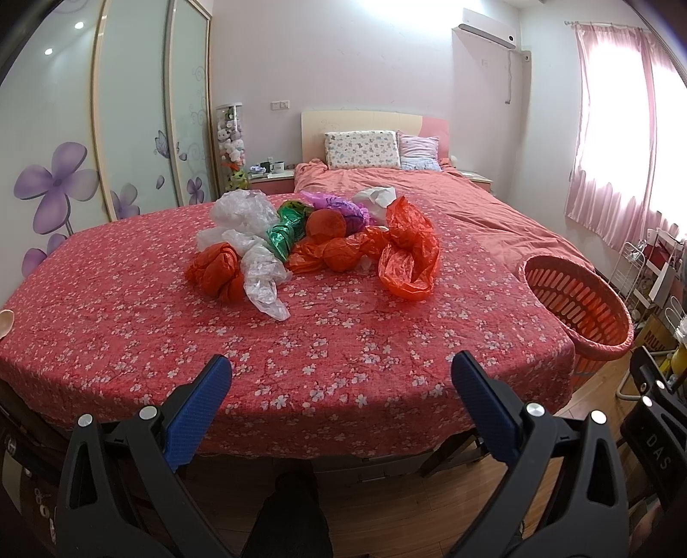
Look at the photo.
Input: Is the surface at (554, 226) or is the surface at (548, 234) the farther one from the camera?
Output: Comparing the surface at (548, 234) and the surface at (554, 226), the more distant object is the surface at (554, 226).
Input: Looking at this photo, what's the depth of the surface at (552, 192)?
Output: In this image, the depth of the surface at (552, 192) is roughly 2.11 m.
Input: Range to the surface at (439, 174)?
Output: The distance between the lens and the surface at (439, 174) is 2.12 m.
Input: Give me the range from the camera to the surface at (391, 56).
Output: From the viewpoint of this photo, the surface at (391, 56) is 1.89 m away.
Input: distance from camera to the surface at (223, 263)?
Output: The surface at (223, 263) appears at a camera distance of 0.25 m.
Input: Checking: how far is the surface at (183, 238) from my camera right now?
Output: The distance between the lens and the surface at (183, 238) is 0.45 m.
